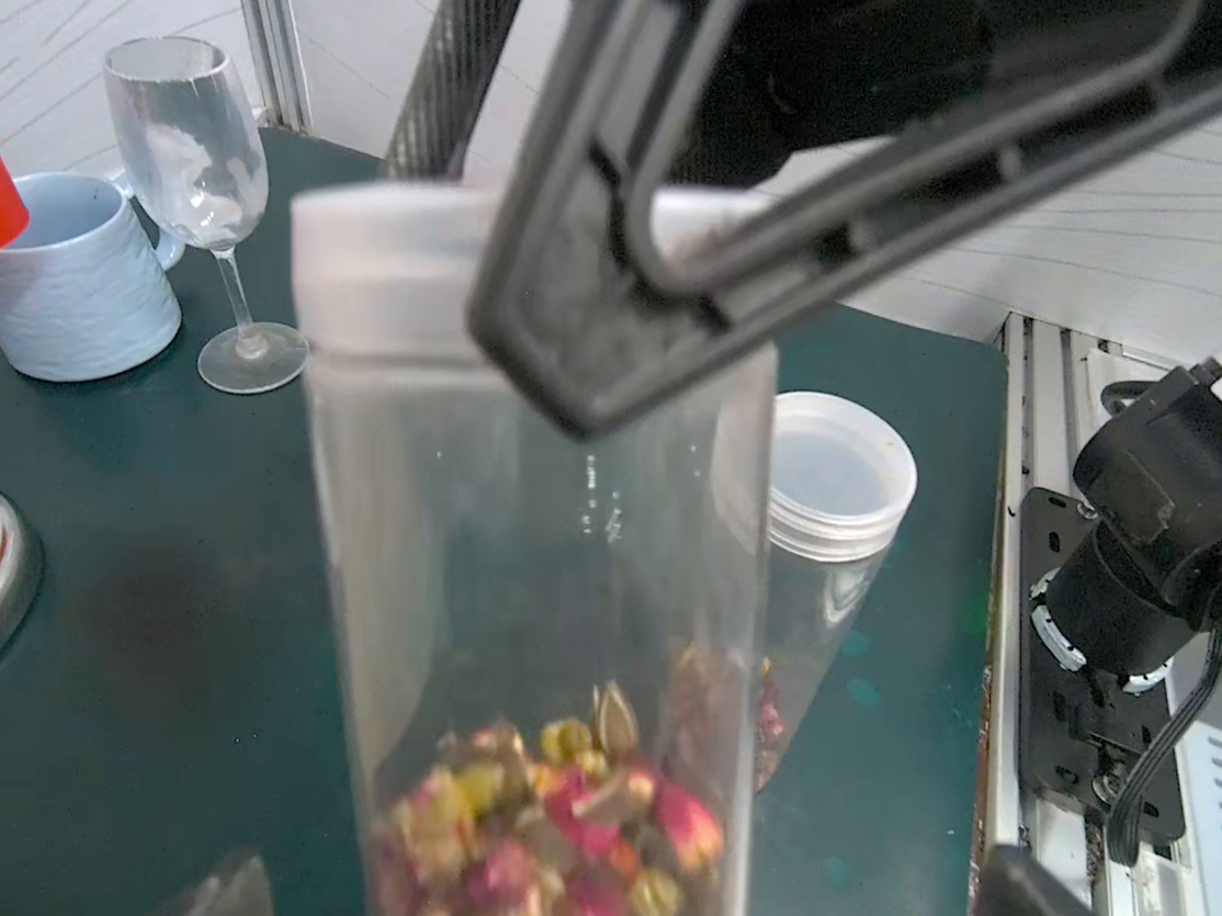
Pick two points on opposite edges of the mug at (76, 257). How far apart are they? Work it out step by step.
True span ~ 12.3 cm
Endpoints: (71, 380), (80, 174)
Span in pixels = sqrt((80 - 71)**2 + (380 - 174)**2) = 206 px
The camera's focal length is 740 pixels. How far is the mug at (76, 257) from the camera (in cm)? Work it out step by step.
Distance from the camera = focal length * true span / span in pixels = 740 * 12.3 / 206 = 44.2 cm
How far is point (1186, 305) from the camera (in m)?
0.577
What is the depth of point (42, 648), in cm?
34.4
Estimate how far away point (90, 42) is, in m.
0.579
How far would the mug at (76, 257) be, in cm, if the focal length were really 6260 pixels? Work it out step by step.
Distance from the camera = focal length * true span / span in pixels = 6260 * 12.3 / 206 = 373.8 cm
